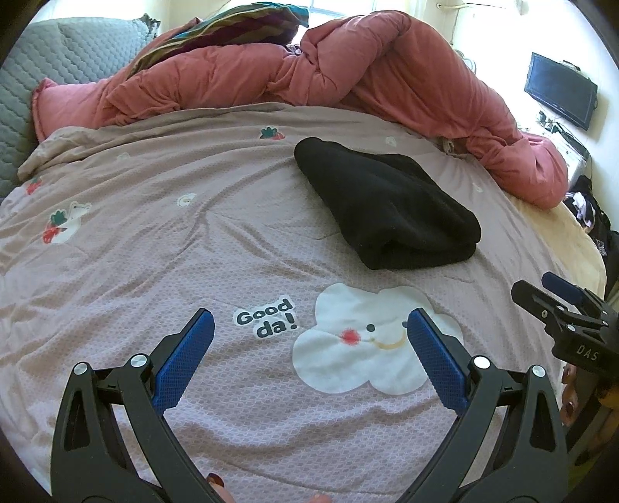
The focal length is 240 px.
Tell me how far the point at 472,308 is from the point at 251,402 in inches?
8.82

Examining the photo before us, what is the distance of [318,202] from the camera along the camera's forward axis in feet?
0.997

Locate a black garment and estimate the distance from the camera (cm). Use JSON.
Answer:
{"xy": [387, 204], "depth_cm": 21.4}

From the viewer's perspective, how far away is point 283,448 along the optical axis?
105 mm

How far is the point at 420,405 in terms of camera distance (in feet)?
0.427

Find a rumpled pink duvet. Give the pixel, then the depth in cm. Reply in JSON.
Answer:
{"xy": [348, 77], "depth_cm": 46.9}

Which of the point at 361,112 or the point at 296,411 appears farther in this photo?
the point at 361,112

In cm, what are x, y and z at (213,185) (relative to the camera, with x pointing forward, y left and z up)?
(30.6, 13.2, 8.5)

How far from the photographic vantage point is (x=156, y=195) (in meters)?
0.277

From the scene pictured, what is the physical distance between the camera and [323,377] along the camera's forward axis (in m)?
0.147

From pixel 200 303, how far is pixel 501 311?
311 millimetres

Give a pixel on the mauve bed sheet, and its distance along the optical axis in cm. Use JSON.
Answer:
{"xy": [193, 240], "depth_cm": 23.3}

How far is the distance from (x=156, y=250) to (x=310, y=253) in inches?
6.39

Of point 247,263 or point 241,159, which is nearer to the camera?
point 247,263

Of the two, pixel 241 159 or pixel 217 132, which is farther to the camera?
pixel 217 132

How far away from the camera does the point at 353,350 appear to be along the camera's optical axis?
162mm

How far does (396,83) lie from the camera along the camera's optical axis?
50.3 cm

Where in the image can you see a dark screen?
(558, 96)

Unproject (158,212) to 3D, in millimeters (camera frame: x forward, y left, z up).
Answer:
(256, 190, 44)

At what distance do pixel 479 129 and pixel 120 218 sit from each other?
2.711 ft

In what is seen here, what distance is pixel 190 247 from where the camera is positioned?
0.224 meters

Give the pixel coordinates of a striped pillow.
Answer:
(231, 39)
